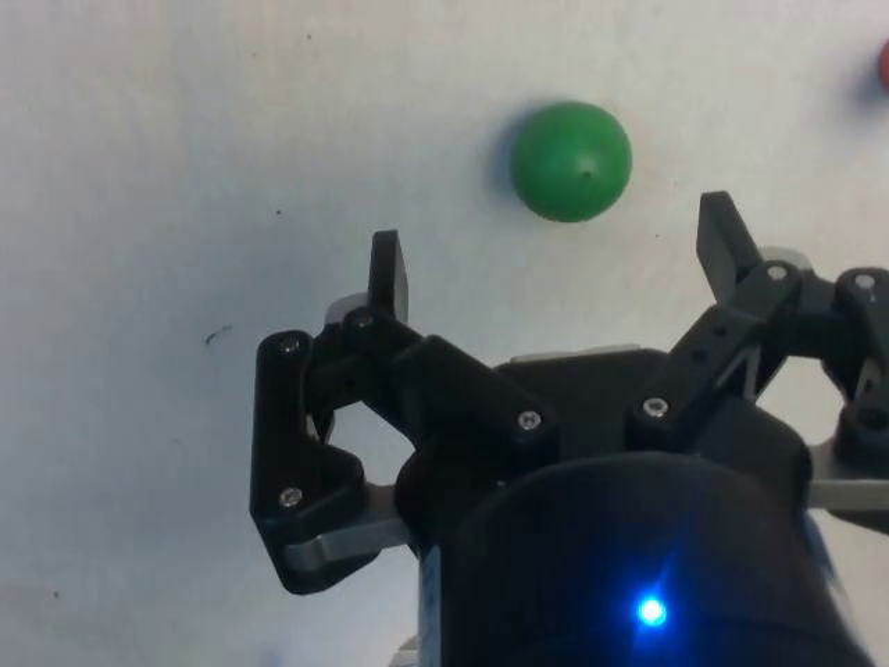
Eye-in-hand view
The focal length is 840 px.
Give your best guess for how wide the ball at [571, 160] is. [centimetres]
Maybe 4.4 cm.

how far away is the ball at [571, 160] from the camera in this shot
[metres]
Roughly 0.298 m from the viewpoint.

